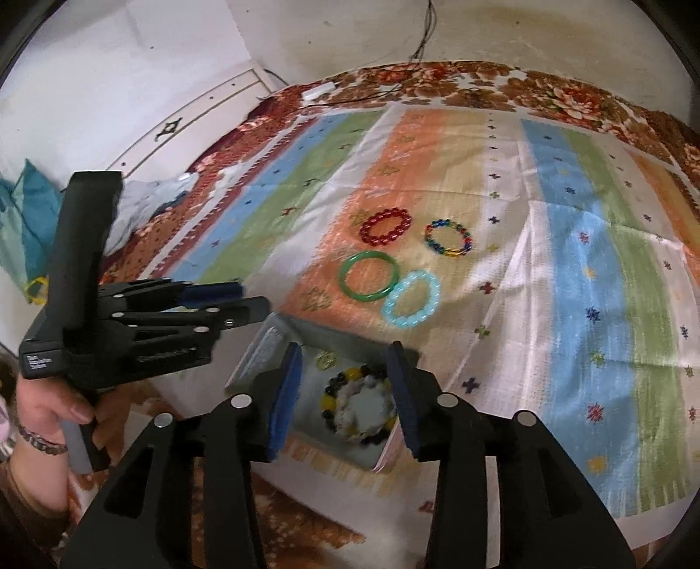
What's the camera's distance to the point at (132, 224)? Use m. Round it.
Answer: About 0.60 m from the camera.
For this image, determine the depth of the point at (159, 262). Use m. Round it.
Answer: Close to 0.48 m.
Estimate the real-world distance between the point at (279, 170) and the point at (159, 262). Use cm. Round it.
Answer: Close to 35 cm.
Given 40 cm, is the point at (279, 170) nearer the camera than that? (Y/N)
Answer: N.
